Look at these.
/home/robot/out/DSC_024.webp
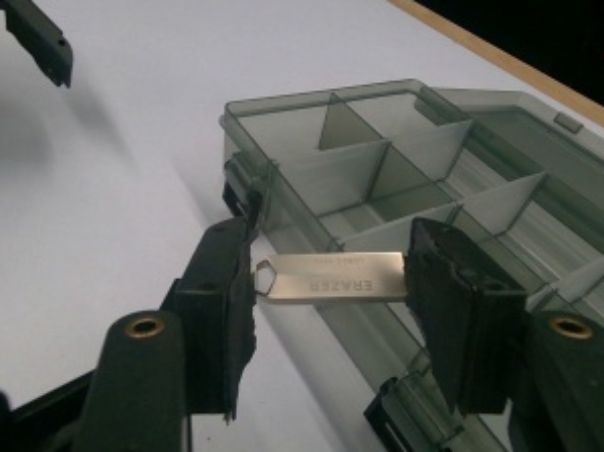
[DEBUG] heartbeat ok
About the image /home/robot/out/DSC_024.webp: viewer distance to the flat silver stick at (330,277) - 3.7 inches
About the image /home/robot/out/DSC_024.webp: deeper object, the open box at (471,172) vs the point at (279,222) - The open box at (471,172)
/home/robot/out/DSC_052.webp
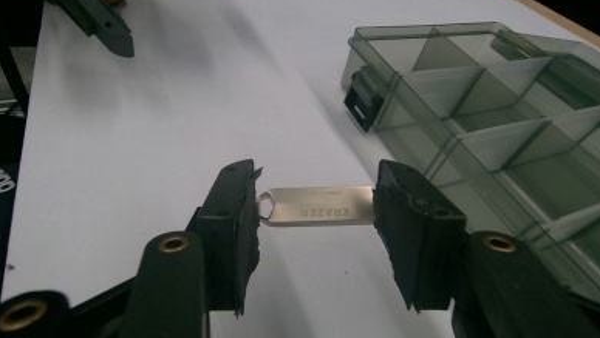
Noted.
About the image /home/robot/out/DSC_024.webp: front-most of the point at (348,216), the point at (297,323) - The point at (297,323)
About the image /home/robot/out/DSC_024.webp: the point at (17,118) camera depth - 9.7 inches
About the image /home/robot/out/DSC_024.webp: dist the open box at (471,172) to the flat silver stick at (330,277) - 7.4 inches
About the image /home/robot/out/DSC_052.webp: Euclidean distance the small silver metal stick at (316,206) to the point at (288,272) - 2.4 inches
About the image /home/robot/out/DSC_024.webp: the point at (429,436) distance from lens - 4.9 inches
